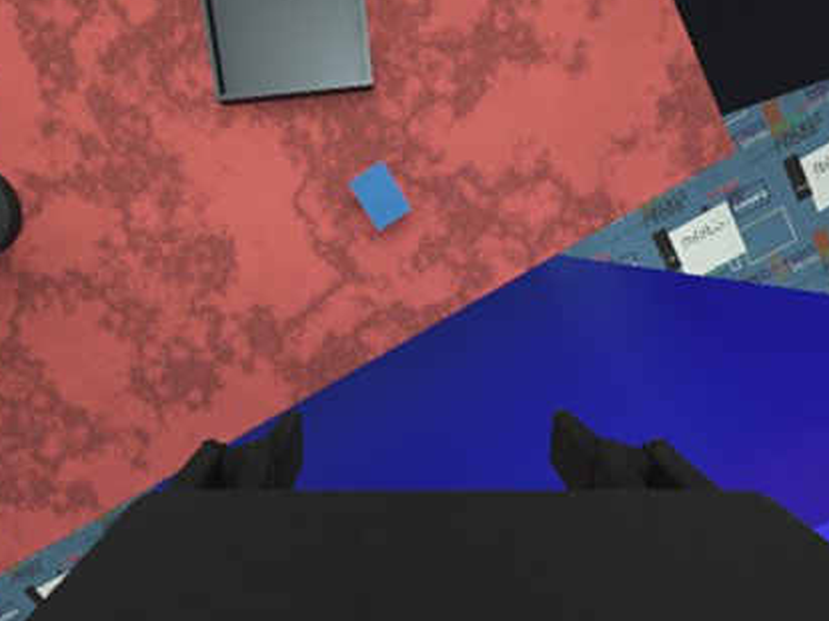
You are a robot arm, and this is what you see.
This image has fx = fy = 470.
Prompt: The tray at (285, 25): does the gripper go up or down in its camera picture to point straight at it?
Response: Up

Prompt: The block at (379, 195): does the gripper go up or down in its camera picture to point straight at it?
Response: Up

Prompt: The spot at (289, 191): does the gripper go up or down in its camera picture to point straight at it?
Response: Up

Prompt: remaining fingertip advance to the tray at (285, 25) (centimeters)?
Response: 33.8cm

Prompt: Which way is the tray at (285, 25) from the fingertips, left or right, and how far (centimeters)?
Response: 11.3cm to the left

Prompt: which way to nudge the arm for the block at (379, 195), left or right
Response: Left

